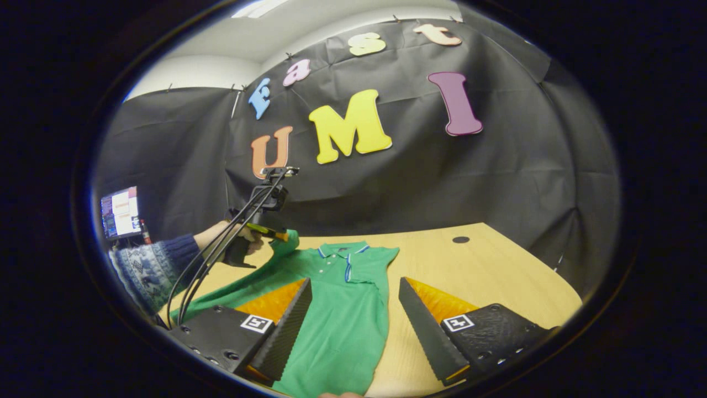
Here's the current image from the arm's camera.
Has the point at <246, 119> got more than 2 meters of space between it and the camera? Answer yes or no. no
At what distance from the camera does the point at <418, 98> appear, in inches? 20.5 inches
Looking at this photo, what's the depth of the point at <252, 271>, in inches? 17.2 inches
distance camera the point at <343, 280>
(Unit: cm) 36.9 centimeters
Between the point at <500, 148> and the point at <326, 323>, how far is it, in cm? 76.1 centimeters
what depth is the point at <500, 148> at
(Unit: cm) 44.0 centimeters
